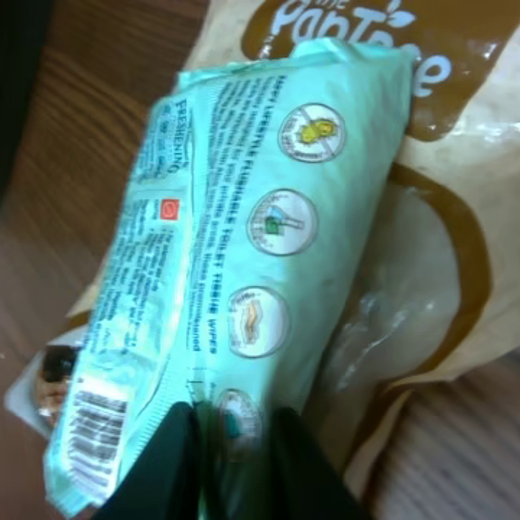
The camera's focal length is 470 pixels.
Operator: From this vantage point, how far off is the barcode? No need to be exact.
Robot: 110 mm
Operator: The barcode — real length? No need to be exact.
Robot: 23 mm
